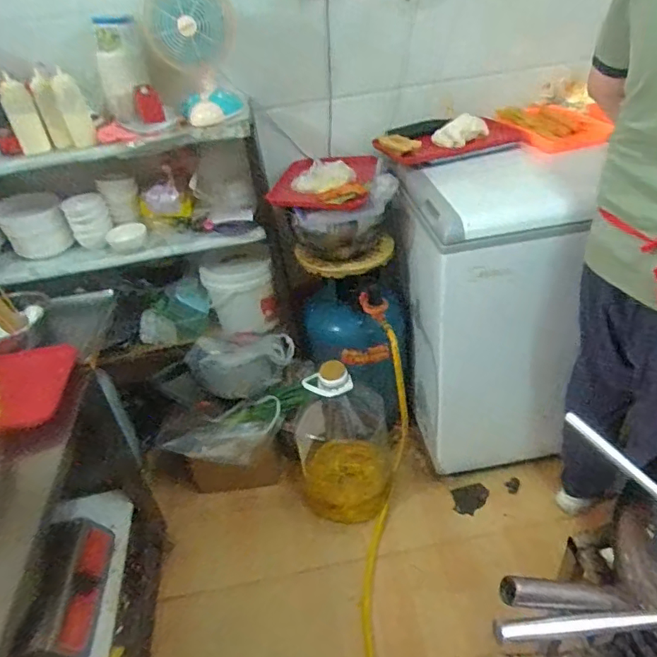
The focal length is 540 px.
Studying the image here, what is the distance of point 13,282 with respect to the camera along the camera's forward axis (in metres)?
1.483

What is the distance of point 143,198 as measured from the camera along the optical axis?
1447 mm

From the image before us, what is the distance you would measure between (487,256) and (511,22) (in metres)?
0.761

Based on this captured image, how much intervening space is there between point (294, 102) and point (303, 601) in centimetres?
136.6

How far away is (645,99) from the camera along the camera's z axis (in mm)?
853

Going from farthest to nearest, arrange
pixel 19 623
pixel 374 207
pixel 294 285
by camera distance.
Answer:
pixel 294 285, pixel 374 207, pixel 19 623

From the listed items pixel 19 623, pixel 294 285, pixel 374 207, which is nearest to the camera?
pixel 19 623

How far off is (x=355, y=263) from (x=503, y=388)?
1.757 ft

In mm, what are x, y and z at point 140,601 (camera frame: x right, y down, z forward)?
(-448, 649, 1273)

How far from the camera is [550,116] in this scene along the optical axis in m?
1.485

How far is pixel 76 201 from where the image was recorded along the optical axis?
4.810 ft

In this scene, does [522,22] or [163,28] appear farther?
[522,22]

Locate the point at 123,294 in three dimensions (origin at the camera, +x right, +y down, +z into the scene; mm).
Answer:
(-582, -95, 1522)

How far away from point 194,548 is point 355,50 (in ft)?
4.921

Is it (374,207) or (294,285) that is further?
(294,285)

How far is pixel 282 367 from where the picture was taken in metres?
1.577

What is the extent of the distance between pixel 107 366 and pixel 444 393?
1064 mm

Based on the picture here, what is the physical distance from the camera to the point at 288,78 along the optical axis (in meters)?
1.437

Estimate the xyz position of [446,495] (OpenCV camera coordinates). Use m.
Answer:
(0.358, 0.509, 1.631)

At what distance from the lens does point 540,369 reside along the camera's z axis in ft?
4.755

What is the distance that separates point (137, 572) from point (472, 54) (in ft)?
5.343

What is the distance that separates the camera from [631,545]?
692 mm

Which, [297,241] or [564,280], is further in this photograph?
[297,241]
